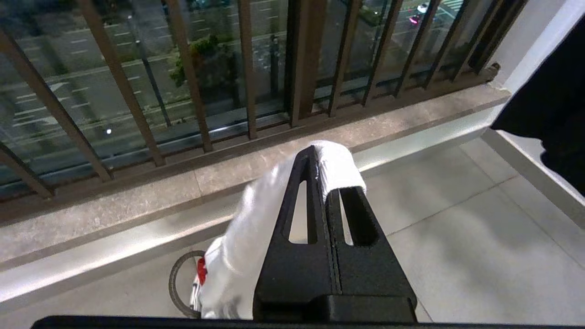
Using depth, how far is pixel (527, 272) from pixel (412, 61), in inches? 32.2 in
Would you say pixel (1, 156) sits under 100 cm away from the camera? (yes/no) yes
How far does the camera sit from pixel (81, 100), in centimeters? I'd say 58.2 cm.
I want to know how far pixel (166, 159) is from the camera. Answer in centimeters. 77.6 cm, roughly.
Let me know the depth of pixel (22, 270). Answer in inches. Somewhere near 29.5 in.
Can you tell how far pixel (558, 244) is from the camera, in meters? The depth is 1.079 m.
